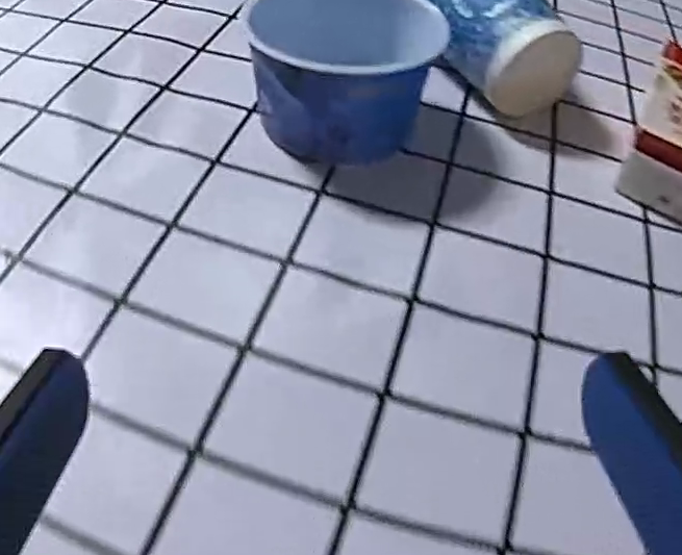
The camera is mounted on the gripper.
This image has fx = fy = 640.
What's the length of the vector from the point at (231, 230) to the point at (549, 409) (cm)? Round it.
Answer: approx. 13 centimeters
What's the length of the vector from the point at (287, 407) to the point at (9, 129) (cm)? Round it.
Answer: approx. 18 centimeters
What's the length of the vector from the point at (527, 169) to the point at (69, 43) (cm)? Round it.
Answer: approx. 24 centimeters
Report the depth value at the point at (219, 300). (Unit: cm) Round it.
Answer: approx. 21 centimeters
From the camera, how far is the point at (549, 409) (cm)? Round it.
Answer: approx. 19 centimeters
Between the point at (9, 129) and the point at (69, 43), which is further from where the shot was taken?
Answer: the point at (69, 43)
